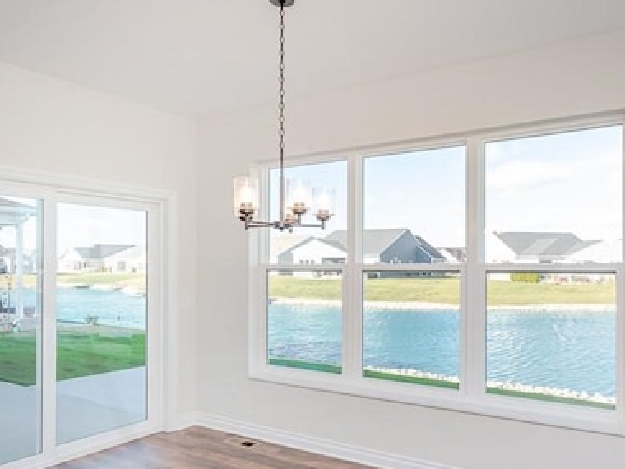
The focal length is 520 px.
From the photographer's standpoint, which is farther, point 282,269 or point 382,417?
point 282,269

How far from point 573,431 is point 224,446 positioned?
2.72 metres

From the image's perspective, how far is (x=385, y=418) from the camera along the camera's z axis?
12.3 ft

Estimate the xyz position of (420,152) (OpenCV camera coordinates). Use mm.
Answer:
(825, -614, 3913)

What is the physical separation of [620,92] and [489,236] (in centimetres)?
117

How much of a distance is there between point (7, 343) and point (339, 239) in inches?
99.7

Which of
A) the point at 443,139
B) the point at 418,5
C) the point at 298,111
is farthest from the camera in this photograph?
the point at 298,111

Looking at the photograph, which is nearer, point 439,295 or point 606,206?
point 606,206

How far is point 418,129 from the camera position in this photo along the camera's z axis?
12.3ft

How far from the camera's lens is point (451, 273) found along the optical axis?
367cm

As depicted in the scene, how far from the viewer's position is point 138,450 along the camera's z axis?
426 centimetres

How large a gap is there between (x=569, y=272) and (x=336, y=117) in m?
2.11

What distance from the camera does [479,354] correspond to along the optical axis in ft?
11.3

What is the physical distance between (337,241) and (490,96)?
162 centimetres

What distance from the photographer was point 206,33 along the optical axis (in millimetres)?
3326

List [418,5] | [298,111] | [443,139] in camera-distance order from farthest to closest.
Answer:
1. [298,111]
2. [443,139]
3. [418,5]

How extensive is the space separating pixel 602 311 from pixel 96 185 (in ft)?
12.6

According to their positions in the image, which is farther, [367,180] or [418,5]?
[367,180]

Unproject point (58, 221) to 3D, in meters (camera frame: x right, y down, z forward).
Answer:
(-1.94, -0.09, 4.26)

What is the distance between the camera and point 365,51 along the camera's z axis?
3.45 m

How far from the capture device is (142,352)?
4742 mm

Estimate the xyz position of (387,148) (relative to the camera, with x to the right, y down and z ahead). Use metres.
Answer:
(0.59, -0.65, 4.02)

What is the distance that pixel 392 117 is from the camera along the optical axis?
3.88 meters
